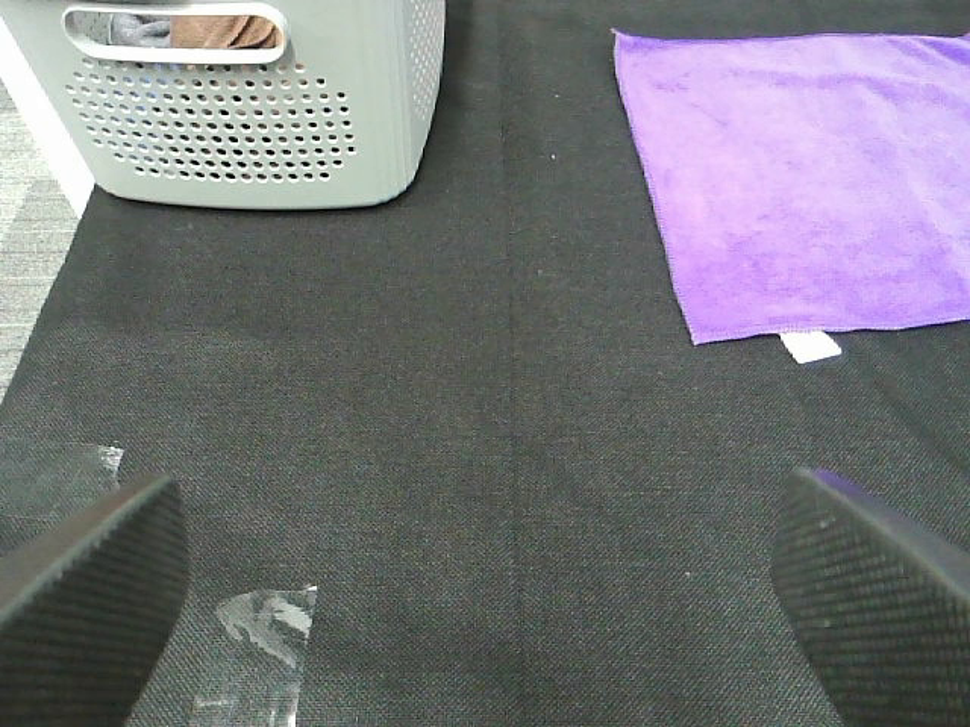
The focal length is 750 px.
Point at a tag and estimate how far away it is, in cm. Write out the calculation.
Pixel: (810, 347)
Opposite edges: (788, 349), (831, 339)
Size in the image = √((831 − 788)² + (349 − 339)²) = 44 px
True size ≈ 2.5 cm
Distance = focal length × true size / size in the image = 750 × 2.5 / 44 = 42.6 cm
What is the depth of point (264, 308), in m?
0.409
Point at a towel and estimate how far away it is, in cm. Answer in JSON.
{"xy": [807, 159], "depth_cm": 48.6}
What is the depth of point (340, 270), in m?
0.427
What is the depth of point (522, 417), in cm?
36.8
